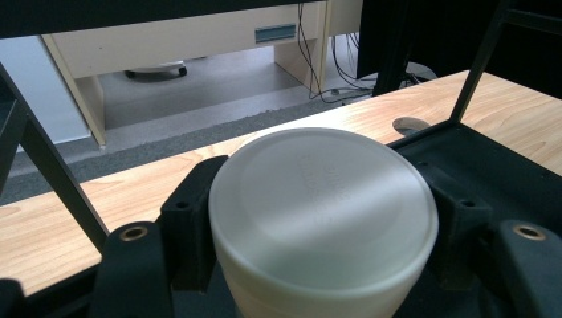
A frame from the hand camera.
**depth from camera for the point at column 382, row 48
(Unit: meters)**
1.307

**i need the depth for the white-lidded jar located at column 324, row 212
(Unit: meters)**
0.070

